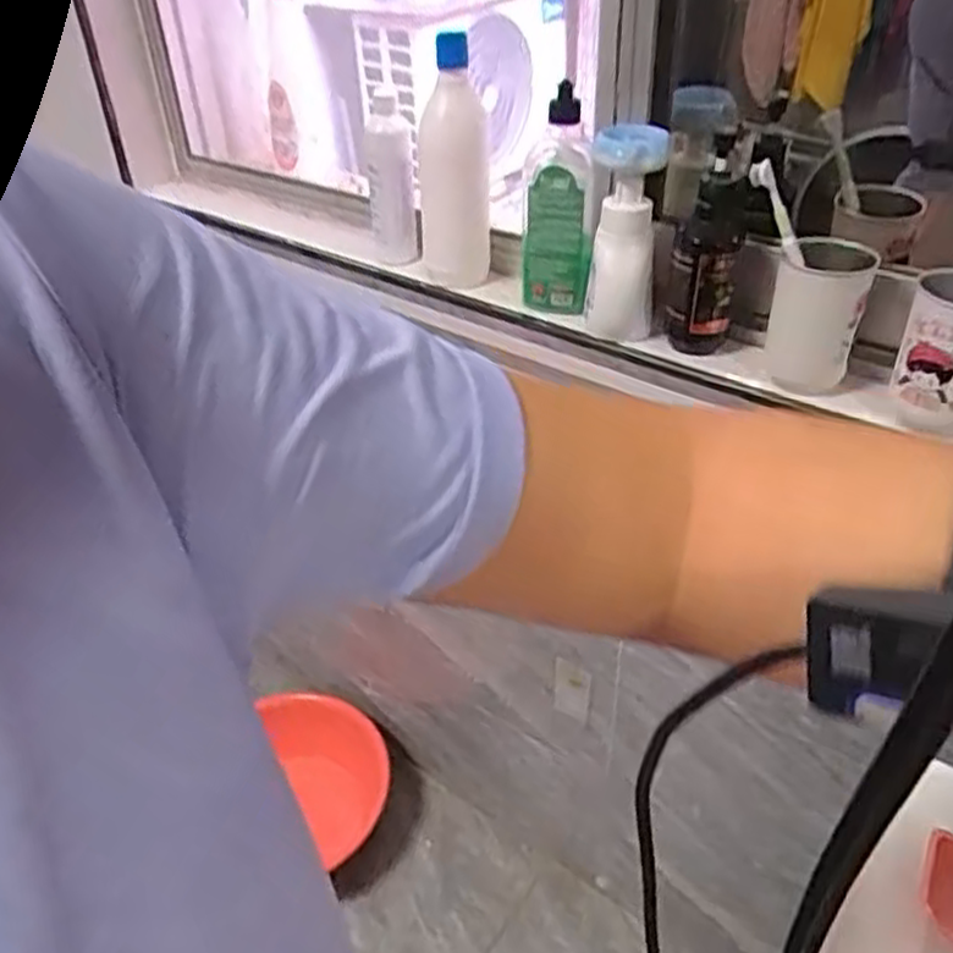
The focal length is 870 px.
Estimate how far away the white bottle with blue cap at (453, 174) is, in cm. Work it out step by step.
Endpoints: (447, 30), (460, 288)
Physical size ≈ 27.5 cm
Size in pixels = √((460 - 447)² + (288 - 30)²) = 258 px
Depth = focal length × physical size / size in pixels = 870 × 27.5 / 258 = 92.7 cm
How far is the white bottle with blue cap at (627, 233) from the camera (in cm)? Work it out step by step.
Endpoints: (632, 123), (621, 342)
Physical size ≈ 21.9 cm
Size in pixels = √((632 - 621)² + (342 - 123)²) = 219 px
Depth = focal length × physical size / size in pixels = 870 × 21.9 / 219 = 87.0 cm
